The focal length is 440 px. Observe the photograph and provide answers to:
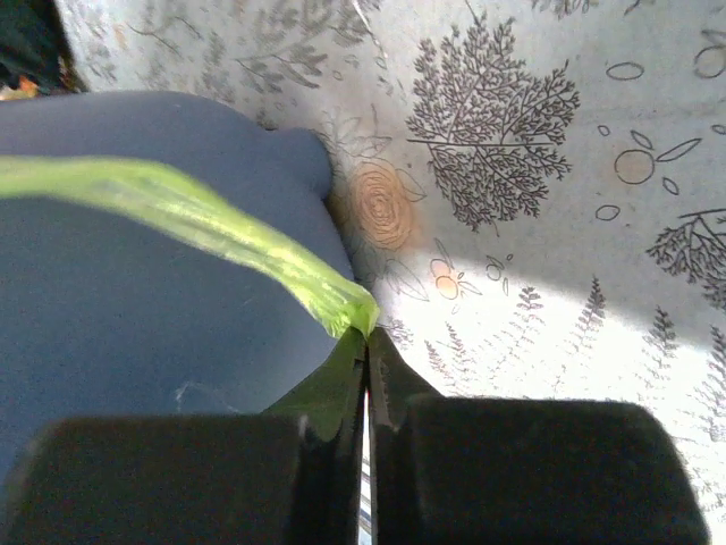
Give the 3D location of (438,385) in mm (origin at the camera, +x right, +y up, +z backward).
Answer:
(34, -49, -205)

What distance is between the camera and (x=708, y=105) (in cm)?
9.5

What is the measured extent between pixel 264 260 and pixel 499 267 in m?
0.08

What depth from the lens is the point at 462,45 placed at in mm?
129

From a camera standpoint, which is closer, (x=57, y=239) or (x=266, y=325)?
(x=57, y=239)

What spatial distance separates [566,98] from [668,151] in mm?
28

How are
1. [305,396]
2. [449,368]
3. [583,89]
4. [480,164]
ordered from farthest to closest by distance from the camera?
[449,368]
[480,164]
[583,89]
[305,396]

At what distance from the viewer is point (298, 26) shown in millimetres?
176

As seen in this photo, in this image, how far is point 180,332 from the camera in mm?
133

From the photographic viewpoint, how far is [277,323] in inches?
6.10

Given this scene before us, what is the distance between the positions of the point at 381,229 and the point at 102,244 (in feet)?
0.35

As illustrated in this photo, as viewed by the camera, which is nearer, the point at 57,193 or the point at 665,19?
the point at 665,19

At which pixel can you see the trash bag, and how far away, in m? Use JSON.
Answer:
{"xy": [227, 223], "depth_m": 0.148}

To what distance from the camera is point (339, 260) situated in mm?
195

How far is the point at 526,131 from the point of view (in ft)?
0.41

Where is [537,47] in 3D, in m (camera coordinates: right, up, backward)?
(0.046, 0.061, -0.115)

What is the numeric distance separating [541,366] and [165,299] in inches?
5.01

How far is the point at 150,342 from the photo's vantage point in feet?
0.42
